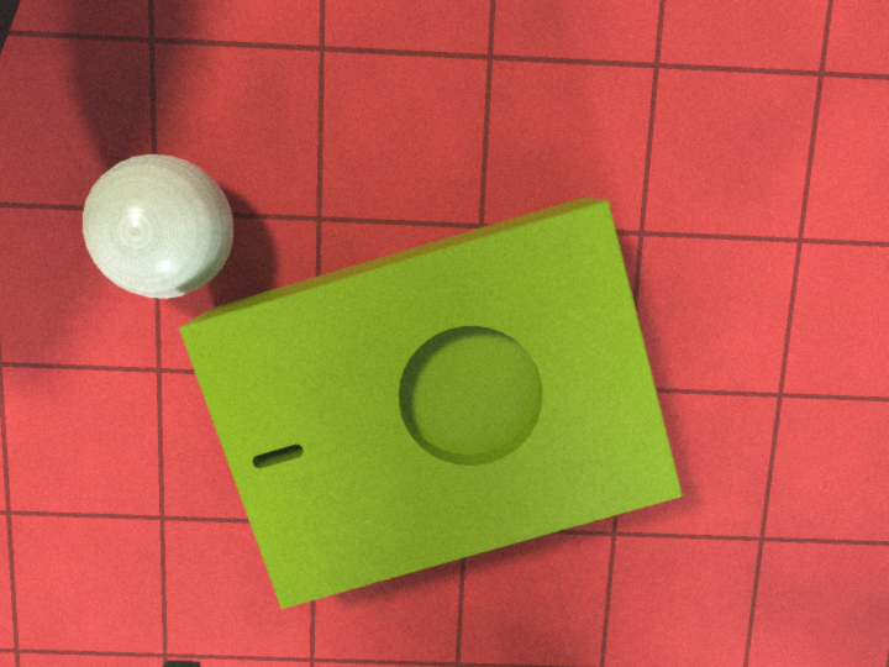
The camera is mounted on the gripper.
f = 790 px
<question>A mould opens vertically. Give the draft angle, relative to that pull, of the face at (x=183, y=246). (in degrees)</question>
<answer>54</answer>
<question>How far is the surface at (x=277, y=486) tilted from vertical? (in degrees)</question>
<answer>90</answer>
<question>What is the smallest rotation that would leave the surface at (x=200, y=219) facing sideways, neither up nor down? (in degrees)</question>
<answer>40</answer>
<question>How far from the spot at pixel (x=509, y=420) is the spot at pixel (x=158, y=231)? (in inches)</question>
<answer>4.6</answer>
